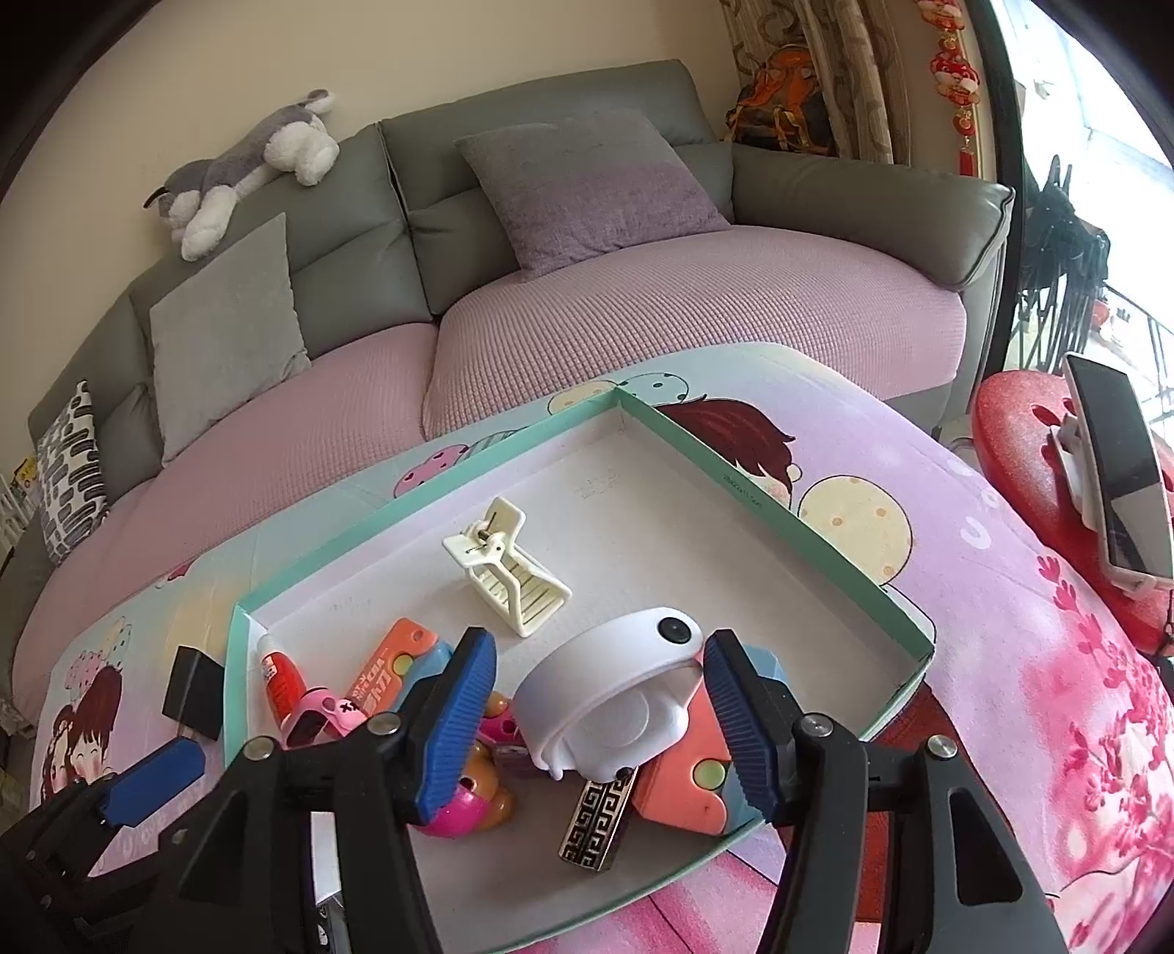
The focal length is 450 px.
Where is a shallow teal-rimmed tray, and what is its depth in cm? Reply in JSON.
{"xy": [776, 514], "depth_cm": 18.6}
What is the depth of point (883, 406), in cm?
26.3
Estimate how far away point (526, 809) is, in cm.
14.4
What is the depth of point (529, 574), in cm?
18.4
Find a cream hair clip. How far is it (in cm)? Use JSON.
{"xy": [511, 573], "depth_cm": 18.9}
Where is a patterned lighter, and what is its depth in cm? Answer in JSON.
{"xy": [599, 826], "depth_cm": 11.9}
